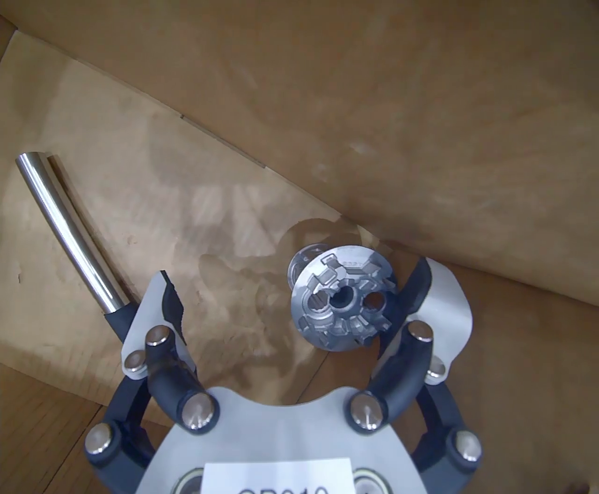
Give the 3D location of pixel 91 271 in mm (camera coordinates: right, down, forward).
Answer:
(-127, 14, 141)

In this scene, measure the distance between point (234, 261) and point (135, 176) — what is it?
0.270 feet

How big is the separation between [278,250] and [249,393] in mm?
124

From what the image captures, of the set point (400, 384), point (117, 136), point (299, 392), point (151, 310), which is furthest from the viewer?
point (299, 392)

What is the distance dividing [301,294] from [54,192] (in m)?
0.160

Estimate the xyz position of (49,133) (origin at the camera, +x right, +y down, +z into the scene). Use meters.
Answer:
(-0.145, -0.070, 0.124)

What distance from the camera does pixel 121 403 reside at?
0.071 m

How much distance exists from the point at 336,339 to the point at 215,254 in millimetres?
95

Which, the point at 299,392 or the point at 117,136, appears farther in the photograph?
the point at 299,392

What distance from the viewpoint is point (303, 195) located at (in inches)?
6.36

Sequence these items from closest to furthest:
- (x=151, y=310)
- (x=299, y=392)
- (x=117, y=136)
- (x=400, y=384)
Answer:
(x=400, y=384) < (x=151, y=310) < (x=117, y=136) < (x=299, y=392)

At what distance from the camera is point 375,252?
10.9 cm

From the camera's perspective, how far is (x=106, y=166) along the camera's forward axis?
13.4 centimetres

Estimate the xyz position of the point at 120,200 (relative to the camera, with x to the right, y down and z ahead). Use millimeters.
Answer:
(-107, -30, 140)

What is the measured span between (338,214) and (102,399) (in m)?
0.228

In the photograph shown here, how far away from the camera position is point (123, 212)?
142 mm

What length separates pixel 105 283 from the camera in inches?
5.70

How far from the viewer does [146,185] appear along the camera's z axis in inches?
5.52

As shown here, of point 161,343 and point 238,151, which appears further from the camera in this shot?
point 238,151

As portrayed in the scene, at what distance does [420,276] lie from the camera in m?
0.090

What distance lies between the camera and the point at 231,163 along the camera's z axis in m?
0.147

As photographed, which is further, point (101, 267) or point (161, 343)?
point (101, 267)
